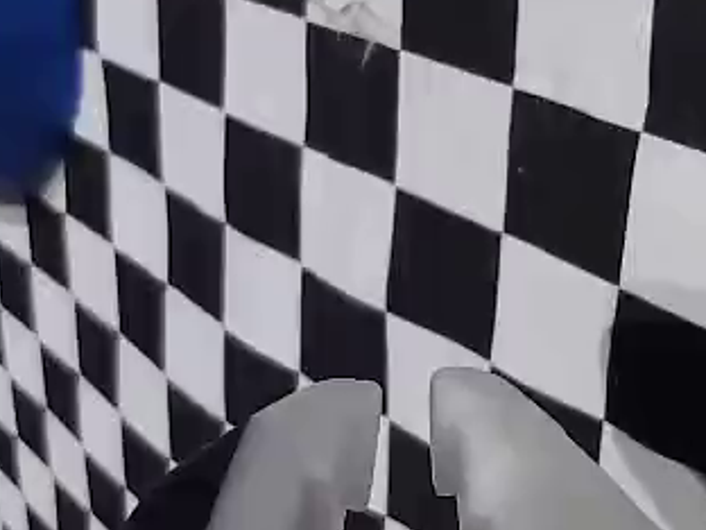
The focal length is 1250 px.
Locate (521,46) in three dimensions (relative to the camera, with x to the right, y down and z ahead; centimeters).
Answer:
(2.1, -2.7, 15.2)

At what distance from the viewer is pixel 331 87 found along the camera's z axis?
0.594 feet

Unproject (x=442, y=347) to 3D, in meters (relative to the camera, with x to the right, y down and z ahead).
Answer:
(0.013, 0.012, 0.180)

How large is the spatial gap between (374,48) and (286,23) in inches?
0.76

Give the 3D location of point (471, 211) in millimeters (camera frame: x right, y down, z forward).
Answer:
(16, -7, 167)

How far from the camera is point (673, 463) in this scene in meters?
0.15

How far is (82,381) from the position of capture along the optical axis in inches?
10.92

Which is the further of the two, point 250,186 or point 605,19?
point 250,186

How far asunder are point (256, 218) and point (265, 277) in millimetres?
10

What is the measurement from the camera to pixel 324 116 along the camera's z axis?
184 mm

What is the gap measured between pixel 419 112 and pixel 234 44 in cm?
4.2

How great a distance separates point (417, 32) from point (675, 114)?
4.2cm

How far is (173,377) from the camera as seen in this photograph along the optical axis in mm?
242

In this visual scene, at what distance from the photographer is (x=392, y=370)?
0.626 feet

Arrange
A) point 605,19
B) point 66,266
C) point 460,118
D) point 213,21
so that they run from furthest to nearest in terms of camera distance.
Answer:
point 66,266
point 213,21
point 460,118
point 605,19

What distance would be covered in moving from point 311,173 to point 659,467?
0.233 feet

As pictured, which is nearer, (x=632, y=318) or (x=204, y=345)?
(x=632, y=318)

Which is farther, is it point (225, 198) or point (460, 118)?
point (225, 198)

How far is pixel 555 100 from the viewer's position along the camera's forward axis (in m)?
0.15

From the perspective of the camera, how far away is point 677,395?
150 millimetres

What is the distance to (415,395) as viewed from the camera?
187mm

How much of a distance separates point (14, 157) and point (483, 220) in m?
0.12

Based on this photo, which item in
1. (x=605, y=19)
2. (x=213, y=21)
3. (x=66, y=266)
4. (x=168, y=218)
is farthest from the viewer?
(x=66, y=266)
